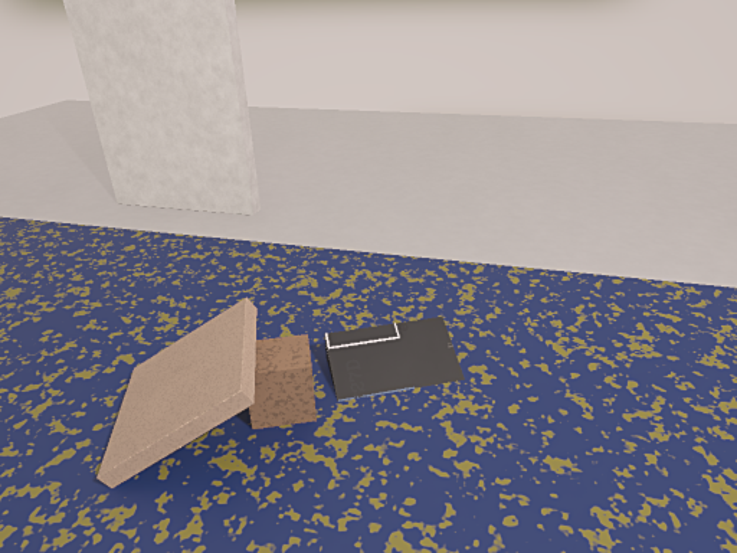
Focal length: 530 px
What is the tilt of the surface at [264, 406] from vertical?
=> 0 degrees
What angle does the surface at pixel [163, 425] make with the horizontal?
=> 30 degrees
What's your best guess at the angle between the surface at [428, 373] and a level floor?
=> 24 degrees
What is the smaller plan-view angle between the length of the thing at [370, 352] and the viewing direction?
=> 78 degrees
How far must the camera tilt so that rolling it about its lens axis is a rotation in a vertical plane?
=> 29 degrees
